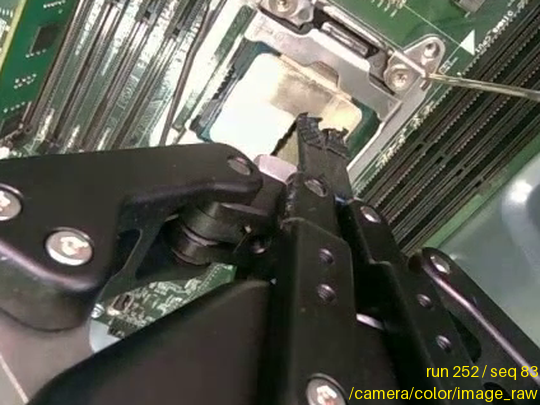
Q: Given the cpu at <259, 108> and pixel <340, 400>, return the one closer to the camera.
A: pixel <340, 400>
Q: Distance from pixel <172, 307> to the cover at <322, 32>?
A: about 5.8 inches
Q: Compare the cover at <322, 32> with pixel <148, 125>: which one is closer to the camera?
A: the cover at <322, 32>
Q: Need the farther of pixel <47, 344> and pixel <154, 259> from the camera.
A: pixel <154, 259>
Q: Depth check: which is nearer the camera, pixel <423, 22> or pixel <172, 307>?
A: pixel <423, 22>
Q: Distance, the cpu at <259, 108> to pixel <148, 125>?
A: about 1.7 inches
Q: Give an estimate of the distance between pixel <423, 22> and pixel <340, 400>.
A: about 5.3 inches
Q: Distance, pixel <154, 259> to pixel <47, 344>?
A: about 1.5 inches
